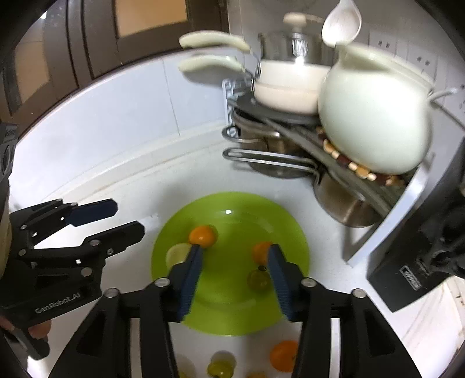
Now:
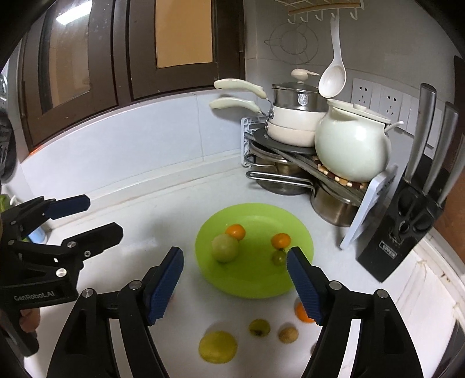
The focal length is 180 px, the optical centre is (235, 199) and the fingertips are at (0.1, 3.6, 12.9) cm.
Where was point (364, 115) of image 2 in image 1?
[398, 66]
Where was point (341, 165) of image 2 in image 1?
[359, 144]
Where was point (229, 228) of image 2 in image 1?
[194, 232]
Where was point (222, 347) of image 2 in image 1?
out of view
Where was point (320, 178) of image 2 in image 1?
[326, 162]
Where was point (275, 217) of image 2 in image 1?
[262, 213]
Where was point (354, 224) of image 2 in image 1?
[377, 235]
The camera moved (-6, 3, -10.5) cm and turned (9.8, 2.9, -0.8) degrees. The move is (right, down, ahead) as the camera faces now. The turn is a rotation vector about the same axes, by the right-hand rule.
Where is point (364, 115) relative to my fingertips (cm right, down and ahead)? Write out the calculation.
In image 1: (398, 66)
Lens distortion: too large to triangulate
Estimated depth ≈ 19.5 cm
Right of the camera ≈ 19.5 cm
Down from the camera ≈ -12.7 cm
Offset = (right, down, depth) - fingertips = (19.5, -12.7, 19.5) - (0.1, 3.6, 12.9) = (19.4, -16.3, 6.6) cm
Between the fingers? no
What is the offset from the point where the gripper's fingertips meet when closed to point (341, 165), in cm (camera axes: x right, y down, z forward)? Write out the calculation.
In image 1: (359, 144)
Lens distortion: too large to triangulate
Estimated depth ≈ 26.0 cm
Right of the camera ≈ 17.8 cm
Down from the camera ≈ -5.8 cm
Offset = (right, down, depth) - fingertips = (17.8, -5.8, 26.0) - (0.1, 3.6, 12.9) = (17.7, -9.4, 13.1) cm
Between the fingers? no
